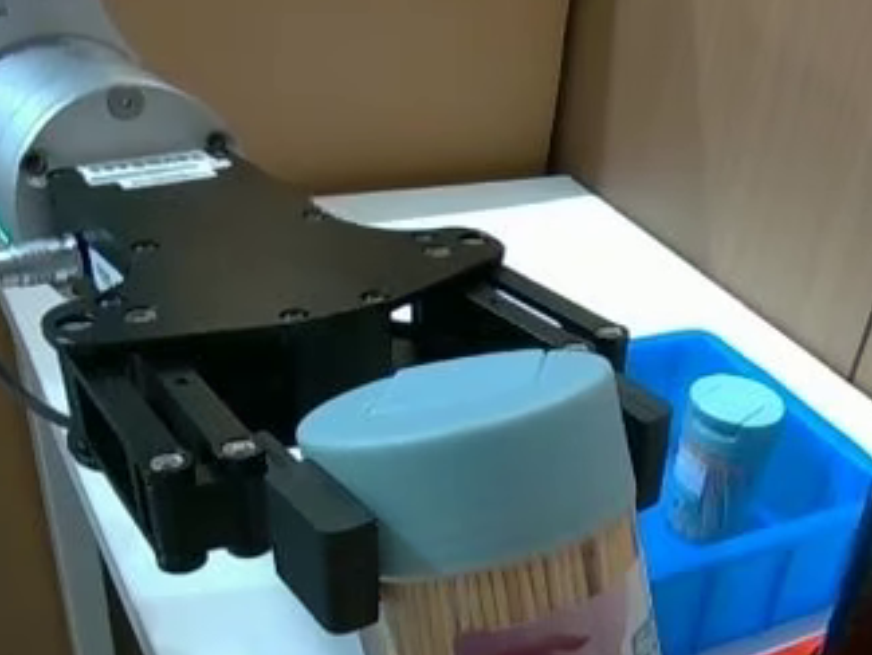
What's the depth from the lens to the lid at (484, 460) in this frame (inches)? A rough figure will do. 6 in
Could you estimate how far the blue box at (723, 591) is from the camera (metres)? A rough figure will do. 0.48 m
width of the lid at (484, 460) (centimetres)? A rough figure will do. 4 cm
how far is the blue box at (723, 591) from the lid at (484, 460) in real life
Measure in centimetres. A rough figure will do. 35 cm
